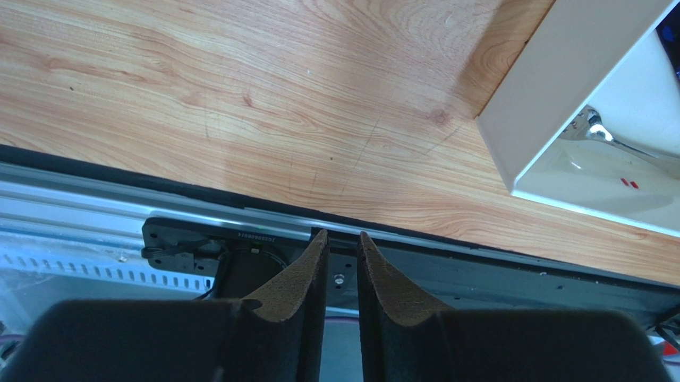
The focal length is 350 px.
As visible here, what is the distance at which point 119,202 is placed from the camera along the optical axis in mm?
295

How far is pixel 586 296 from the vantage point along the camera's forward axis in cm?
40.6

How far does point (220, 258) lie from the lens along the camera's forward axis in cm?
31.7

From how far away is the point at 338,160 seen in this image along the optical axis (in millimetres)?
267

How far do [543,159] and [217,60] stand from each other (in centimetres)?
21.8

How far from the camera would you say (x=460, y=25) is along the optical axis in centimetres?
20.0

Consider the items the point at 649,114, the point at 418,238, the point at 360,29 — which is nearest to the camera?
the point at 360,29

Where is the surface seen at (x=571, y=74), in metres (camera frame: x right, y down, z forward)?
(0.109, -0.058, 0.164)

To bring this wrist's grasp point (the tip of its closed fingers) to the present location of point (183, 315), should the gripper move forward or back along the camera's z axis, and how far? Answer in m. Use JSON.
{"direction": "back", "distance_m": 0.117}

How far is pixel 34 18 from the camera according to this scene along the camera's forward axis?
195 millimetres

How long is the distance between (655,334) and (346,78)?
0.542 metres

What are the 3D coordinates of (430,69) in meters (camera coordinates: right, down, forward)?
(0.054, -0.079, 0.218)

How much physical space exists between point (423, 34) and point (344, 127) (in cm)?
7.9

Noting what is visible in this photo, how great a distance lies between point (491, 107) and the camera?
22.8cm

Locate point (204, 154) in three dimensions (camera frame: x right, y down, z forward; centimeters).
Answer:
(-10.7, -3.0, 26.2)

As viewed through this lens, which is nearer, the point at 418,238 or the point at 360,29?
the point at 360,29

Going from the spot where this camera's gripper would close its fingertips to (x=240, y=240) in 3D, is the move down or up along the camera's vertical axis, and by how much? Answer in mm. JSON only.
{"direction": "down", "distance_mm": 22}

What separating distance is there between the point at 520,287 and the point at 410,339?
40.7cm

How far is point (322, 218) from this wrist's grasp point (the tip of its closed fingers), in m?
0.172

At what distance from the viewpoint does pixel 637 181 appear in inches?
9.61

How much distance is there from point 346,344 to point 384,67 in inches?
15.37

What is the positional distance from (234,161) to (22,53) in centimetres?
13.9

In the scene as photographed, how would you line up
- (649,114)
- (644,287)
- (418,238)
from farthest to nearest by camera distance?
(644,287)
(418,238)
(649,114)

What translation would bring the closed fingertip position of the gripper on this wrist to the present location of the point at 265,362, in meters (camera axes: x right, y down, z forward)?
(-0.009, 0.003, -0.106)

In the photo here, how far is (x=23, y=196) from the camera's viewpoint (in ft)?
0.943

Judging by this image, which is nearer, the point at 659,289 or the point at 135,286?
the point at 135,286

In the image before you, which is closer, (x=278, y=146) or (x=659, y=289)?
(x=278, y=146)
